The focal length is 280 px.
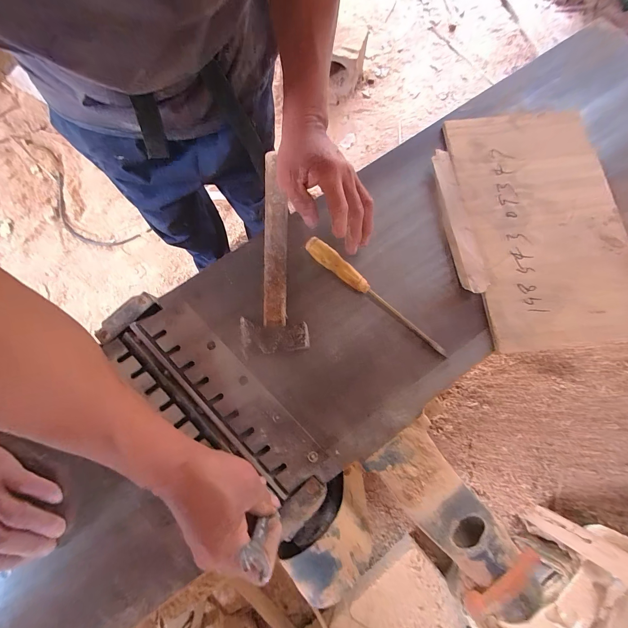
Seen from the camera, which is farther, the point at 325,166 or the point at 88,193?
the point at 88,193

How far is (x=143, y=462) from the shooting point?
23.3 centimetres

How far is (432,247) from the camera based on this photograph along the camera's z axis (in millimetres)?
418

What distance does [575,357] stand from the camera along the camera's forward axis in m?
0.870

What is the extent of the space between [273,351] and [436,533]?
26.7 cm

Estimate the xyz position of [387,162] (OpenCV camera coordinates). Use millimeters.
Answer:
(124, -257, 473)

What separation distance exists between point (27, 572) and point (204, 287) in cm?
40.0

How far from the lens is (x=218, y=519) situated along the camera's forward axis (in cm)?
23.8

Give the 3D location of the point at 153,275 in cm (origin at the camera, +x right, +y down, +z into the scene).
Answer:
(-70.7, -17.1, 123.2)

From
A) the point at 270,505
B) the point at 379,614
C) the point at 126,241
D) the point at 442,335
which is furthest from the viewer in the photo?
the point at 126,241

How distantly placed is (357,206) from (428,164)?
0.195 m

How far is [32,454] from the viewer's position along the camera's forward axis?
353 millimetres

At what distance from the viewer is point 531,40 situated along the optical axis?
1.591 meters

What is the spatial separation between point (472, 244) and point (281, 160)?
292 mm

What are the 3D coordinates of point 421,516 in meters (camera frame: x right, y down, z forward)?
(0.125, 0.236, 0.325)

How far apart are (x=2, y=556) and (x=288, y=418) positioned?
1.115 feet

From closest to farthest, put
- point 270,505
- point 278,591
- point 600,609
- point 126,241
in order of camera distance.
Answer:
point 270,505 < point 600,609 < point 278,591 < point 126,241

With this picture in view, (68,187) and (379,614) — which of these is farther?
(68,187)

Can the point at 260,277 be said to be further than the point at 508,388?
No

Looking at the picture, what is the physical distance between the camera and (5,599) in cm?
32.8

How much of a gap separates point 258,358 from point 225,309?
83 millimetres

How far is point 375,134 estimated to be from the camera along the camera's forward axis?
4.662 feet

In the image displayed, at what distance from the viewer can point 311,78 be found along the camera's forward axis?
314 mm
